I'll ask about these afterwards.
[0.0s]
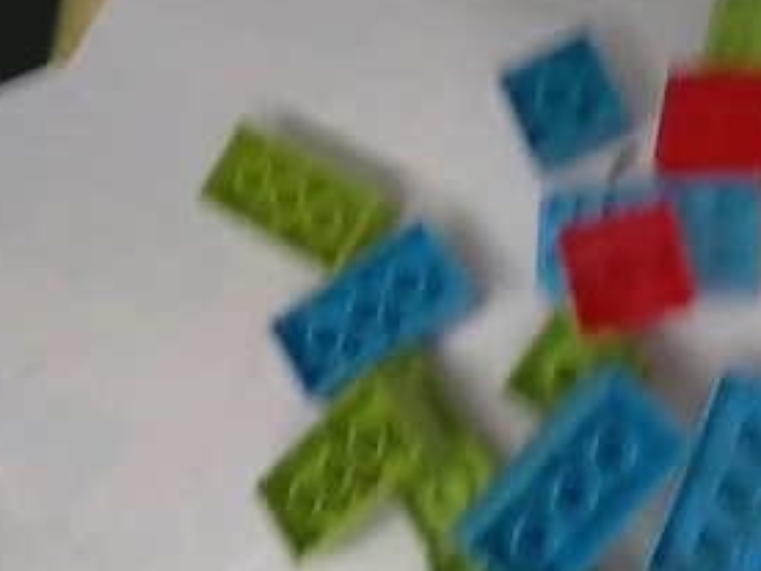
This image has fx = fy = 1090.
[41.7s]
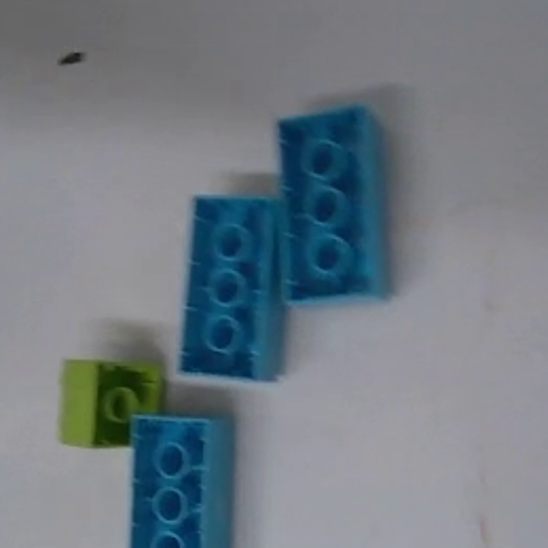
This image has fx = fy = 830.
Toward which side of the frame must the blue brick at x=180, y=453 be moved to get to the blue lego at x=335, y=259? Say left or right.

right

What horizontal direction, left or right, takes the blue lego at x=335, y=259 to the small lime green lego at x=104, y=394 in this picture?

left

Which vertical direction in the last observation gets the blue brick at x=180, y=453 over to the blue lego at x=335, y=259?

up

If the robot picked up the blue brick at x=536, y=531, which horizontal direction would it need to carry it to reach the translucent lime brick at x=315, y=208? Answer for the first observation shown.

left

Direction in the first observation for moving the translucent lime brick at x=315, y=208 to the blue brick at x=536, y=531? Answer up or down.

down

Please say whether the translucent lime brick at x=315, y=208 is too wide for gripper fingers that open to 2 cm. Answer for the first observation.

Yes.

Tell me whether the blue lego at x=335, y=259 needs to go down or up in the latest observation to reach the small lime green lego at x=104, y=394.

down

